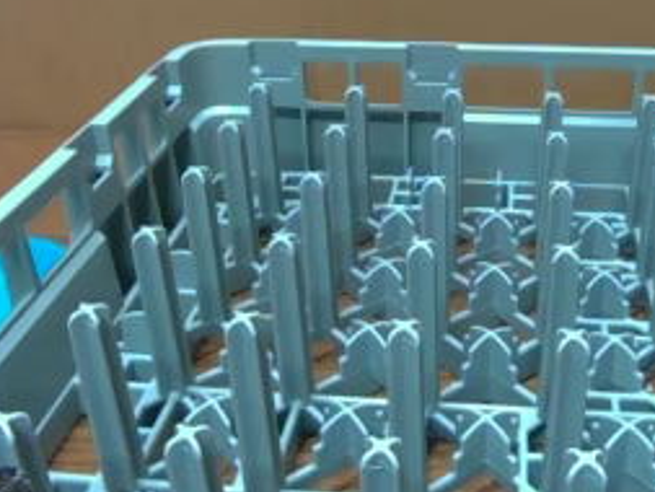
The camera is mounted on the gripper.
> Give me the depth of the spot at 262,239. [mm] A rough figure will do.
about 484 mm
> The spot at 428,99 closer than the spot at 226,319? Return a boolean.
false
> Farther one, the spot at 319,288 or the spot at 286,128?
the spot at 286,128
> Compute the depth of the spot at 433,428 in camera coordinates. [mm] A rough figure will do.
about 336 mm
